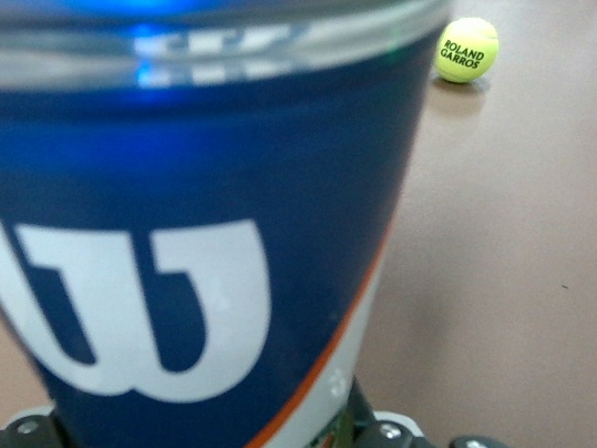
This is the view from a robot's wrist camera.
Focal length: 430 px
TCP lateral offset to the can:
left by 5 mm
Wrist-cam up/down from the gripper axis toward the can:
up
